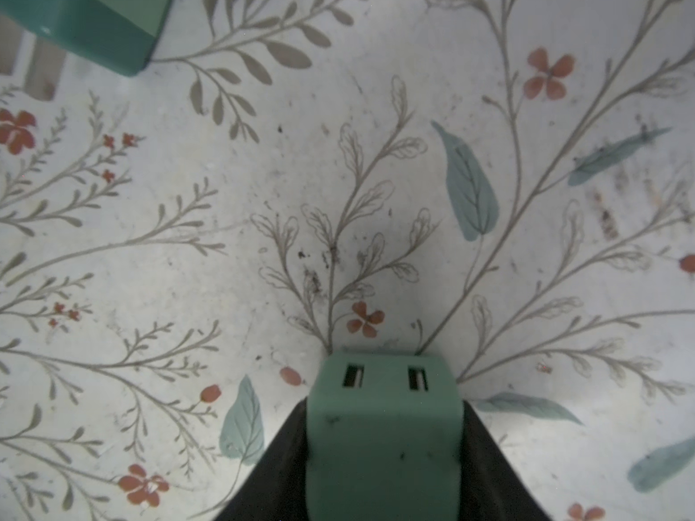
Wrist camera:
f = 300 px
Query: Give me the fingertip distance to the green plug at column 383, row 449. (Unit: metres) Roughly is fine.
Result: 0.02
